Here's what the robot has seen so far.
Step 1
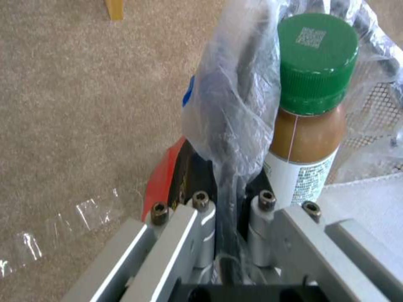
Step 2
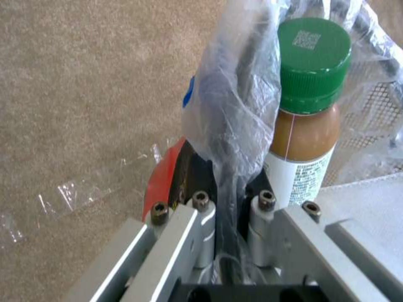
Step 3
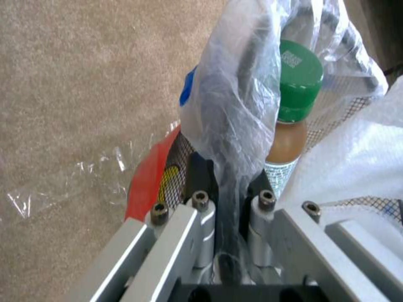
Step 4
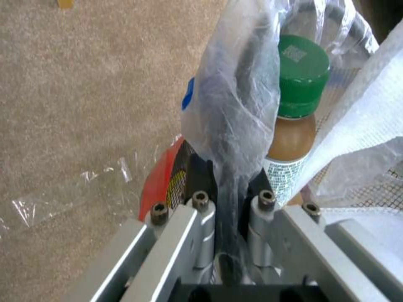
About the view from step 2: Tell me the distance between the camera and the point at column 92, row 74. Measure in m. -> I'd say 0.427 metres.
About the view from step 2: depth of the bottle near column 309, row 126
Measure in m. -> It's roughly 0.157 metres from the lens.
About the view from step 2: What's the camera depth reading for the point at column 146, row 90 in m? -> 0.470 metres, roughly.
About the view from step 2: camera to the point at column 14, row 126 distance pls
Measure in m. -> Depth: 0.366 metres.
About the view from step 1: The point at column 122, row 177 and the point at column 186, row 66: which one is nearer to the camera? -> It looks like the point at column 122, row 177 is nearer.
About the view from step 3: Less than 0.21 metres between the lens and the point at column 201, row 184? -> Yes
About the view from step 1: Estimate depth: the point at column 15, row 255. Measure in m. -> I'd estimate 0.352 metres.
